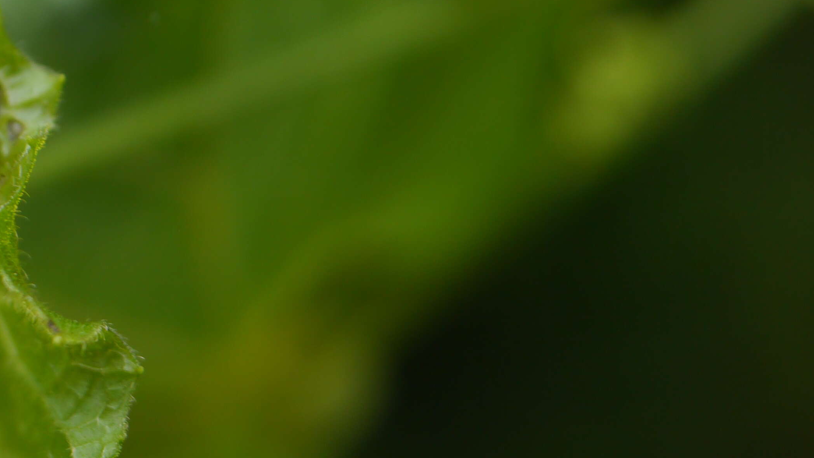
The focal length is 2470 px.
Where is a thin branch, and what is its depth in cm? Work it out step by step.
Location: (255, 83)
Endpoints: (34, 170), (459, 9)
Apparent size = sqrt((459 - 34)^2 + (170 - 9)^2) = 454 px
True size ≈ 3.2 cm
Depth = focal length * true size / apparent size = 2470 * 3.2 / 454 = 17.4 cm
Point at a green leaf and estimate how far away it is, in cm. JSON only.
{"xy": [298, 37], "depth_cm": 17.2}
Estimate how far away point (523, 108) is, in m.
0.19
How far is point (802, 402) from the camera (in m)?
0.24
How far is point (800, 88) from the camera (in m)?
0.25
